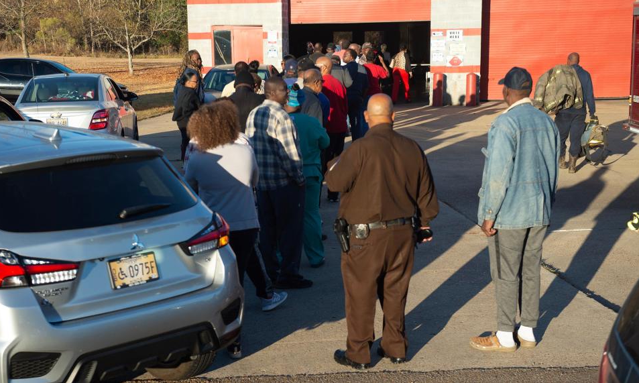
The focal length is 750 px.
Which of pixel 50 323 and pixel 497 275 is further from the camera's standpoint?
pixel 497 275

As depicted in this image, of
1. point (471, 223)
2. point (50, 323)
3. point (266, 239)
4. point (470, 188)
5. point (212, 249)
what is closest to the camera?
point (50, 323)

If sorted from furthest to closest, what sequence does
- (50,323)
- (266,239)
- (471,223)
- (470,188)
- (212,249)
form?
(470,188)
(471,223)
(266,239)
(212,249)
(50,323)

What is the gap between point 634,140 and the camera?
15.6 meters

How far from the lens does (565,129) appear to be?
483 inches

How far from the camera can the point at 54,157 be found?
4.24 m

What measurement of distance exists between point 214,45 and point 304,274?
1895 centimetres

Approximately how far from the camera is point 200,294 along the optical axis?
4.42m

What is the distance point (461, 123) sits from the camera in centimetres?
1892

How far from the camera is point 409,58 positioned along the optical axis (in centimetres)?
2272

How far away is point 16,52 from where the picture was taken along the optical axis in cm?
5071

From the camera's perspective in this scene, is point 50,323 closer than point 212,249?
Yes

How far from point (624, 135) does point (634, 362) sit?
15060 millimetres

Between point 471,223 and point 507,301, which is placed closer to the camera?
point 507,301

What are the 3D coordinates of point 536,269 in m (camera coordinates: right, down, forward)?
(1.53, 0.56, 5.29)

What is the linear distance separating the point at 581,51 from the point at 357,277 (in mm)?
20956

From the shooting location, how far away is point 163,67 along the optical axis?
1747 inches

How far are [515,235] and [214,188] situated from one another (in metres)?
2.17

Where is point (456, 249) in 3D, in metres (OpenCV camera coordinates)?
(1.49, 0.63, 8.09)

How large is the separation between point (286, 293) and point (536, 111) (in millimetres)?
2671

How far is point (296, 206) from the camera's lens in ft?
21.9

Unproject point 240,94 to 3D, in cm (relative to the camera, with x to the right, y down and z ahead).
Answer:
(-88, -108, 833)

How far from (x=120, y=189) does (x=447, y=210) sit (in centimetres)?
619
